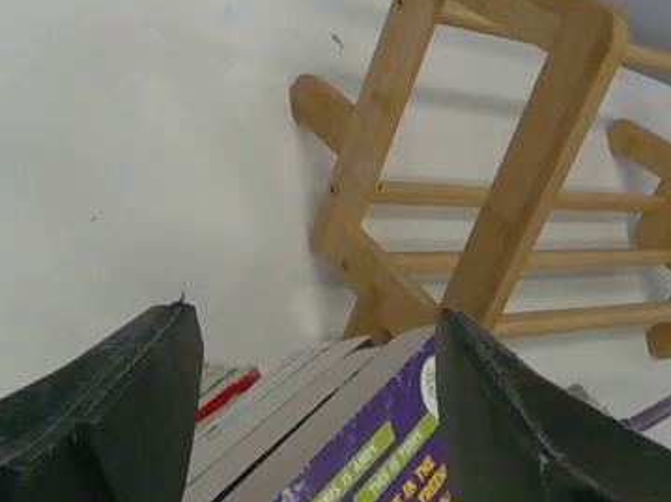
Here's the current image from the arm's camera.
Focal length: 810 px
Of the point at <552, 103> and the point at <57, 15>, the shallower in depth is the point at <552, 103>.
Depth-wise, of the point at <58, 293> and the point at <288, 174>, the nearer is the point at <58, 293>.
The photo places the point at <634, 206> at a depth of 667 millimeters.
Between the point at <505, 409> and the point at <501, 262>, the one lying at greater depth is the point at <501, 262>.
